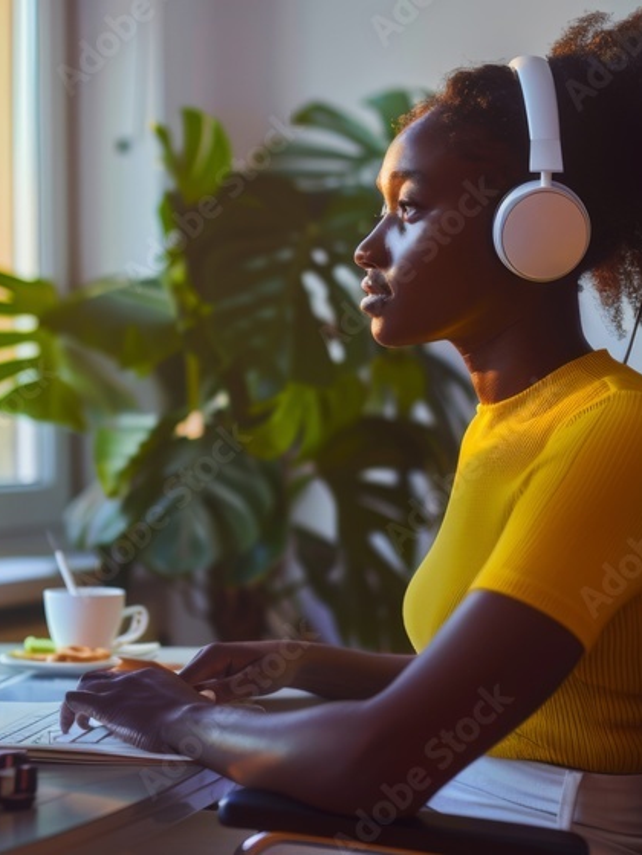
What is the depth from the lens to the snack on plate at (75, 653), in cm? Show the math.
Edges: (47, 656), (112, 656)
Actual size across the line of sight ≈ 7.1 cm
Apparent size = 112 - 47 = 65 px
Focal length ≈ 1340 px
Distance from the camera = focal length × actual size / apparent size = 1340 × 7.1 / 65 = 146.4 cm
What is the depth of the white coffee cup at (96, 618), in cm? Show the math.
Edges: (45, 616), (149, 618)
Actual size across the line of sight ≈ 11.6 cm
Apparent size = √((149 - 45)² + (618 - 616)²) = 104 px
Distance from the camera = focal length × actual size / apparent size = 1340 × 11.6 / 104 = 149.5 cm
